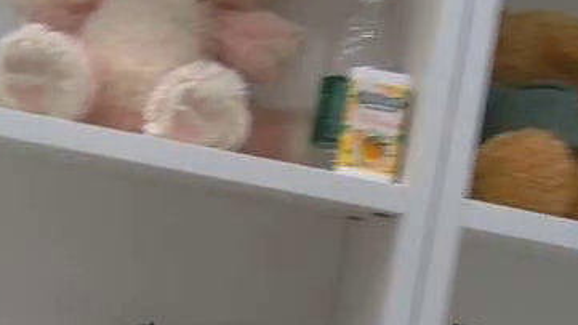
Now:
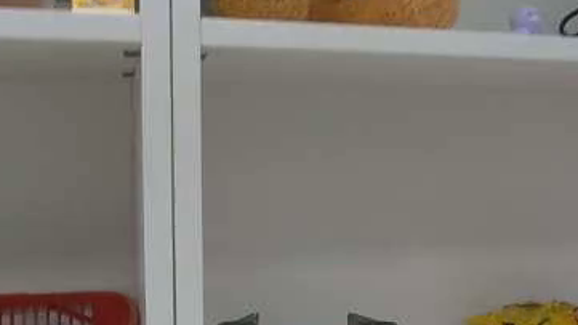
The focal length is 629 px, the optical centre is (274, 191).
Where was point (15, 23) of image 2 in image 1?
[289, 177]
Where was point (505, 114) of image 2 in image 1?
out of view
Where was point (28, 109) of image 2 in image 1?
[250, 230]
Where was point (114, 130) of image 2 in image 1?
[325, 265]
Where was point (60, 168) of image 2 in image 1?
[266, 292]
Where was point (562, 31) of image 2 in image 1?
out of view
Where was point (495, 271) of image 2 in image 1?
out of view
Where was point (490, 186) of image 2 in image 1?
out of view
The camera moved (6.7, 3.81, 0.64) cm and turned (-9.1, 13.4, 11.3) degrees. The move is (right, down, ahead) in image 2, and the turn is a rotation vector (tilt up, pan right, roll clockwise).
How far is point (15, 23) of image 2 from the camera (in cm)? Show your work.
Match in image 1: (289, 177)
Lens distortion: small
Corrected for the turn = (289, 177) rotated by (9.1, -13.4, -11.3) degrees = (126, 87)
Parallax in x = 126 - 15 = 111 px
Pixels from centre = 126 - 274 = -148 px
Depth = (focal length × move right - pixels from centre × move ahead) / parallax = (629 × 6.7 - (-148) × 0.64) / 111 = (4214.3 - (-94.72)) / 111 = 4309.02 / 111 = 38.8 cm
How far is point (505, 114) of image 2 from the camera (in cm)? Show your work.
Match in image 1: out of view, so can't triangulate
Estimated depth ≈ 73.9 cm
